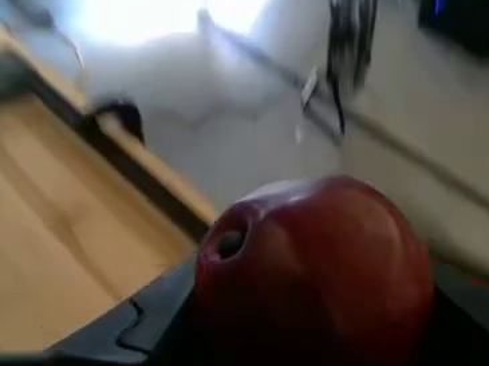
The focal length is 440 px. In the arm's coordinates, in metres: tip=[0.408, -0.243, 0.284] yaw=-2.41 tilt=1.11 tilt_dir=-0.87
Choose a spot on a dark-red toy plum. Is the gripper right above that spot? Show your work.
Dark-red toy plum: pixel (312, 294)
Spot straight below the gripper: (309, 258)
Gap right in the image ≈ -0.004 m
Gap up in the image ≈ -0.026 m
Image right, in the arm's axes = (cos(yaw), sin(yaw)) = (cos(-2.41), sin(-2.41)) = (-0.744, -0.668)
Image up, in the arm's axes = (-sin(yaw), cos(yaw)) = (0.668, -0.744)
Move = gap right · image right + gap up · image up = -0.004 · (-0.744, -0.668) + (-0.026) · (0.668, -0.744) = (-0.014, 0.022) m
Goal = tip + move = (0.408, -0.243) + (-0.014, 0.022) = (0.394, -0.221) m
Length of the move = √((-0.014)² + 0.022²) = 0.026 m
Lined up (within 0.02 m)? 0.026 ≥ 0.02, so no
